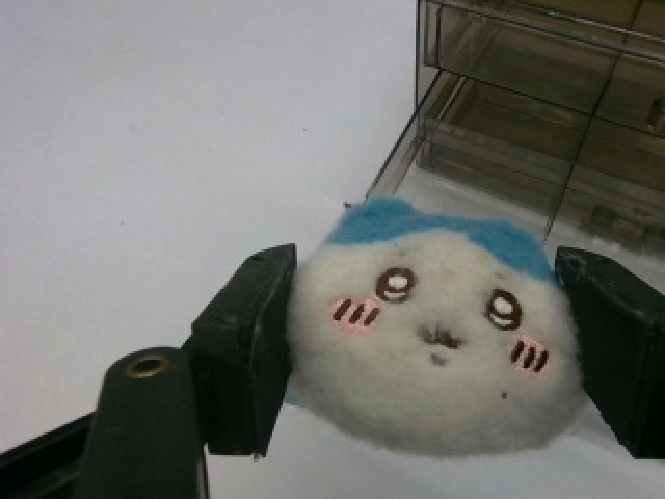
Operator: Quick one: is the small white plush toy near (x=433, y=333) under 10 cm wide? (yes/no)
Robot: Yes.
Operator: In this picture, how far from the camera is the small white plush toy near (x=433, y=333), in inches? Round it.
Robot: I'd estimate 3 in.
